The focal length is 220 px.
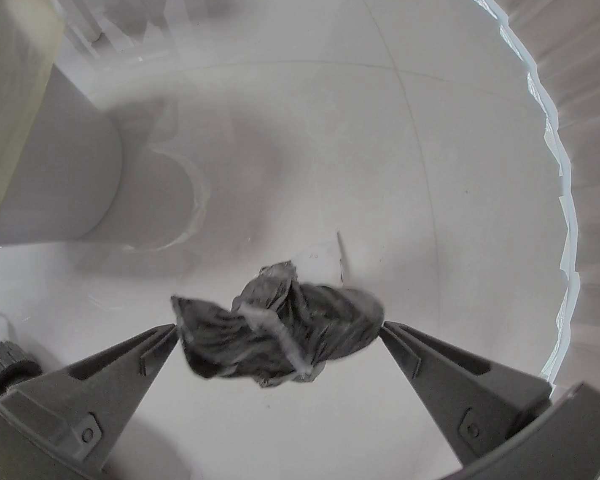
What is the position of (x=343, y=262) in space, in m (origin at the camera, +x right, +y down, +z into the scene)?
(0.053, 0.028, 0.266)

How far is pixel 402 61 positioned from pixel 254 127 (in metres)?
0.288

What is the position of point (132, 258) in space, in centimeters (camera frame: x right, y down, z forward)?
(-19.8, 2.6, 21.5)

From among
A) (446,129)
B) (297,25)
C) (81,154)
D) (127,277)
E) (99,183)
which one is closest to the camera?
(81,154)

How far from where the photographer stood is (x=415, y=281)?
0.943ft

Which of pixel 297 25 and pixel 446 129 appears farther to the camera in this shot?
pixel 446 129

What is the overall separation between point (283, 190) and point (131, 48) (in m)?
0.336

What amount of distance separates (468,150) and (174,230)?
469 mm

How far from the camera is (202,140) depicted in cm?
22.9

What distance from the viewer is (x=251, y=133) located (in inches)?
9.46

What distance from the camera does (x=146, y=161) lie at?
216mm

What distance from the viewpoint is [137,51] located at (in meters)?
0.201

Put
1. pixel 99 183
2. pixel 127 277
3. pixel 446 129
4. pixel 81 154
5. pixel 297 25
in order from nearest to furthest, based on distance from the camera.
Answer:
pixel 81 154, pixel 99 183, pixel 127 277, pixel 297 25, pixel 446 129

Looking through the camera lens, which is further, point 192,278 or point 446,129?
point 446,129

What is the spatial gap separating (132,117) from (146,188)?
105mm

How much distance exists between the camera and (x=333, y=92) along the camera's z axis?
0.260m

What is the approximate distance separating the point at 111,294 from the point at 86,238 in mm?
80

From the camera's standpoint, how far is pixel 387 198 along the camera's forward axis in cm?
27.6

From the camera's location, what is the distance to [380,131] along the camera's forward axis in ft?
0.899

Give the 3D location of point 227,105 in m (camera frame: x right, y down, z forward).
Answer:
(-0.089, -0.169, 0.233)

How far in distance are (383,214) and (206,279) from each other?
0.233 metres

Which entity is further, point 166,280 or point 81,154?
point 166,280

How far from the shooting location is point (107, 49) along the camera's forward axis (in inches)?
7.40
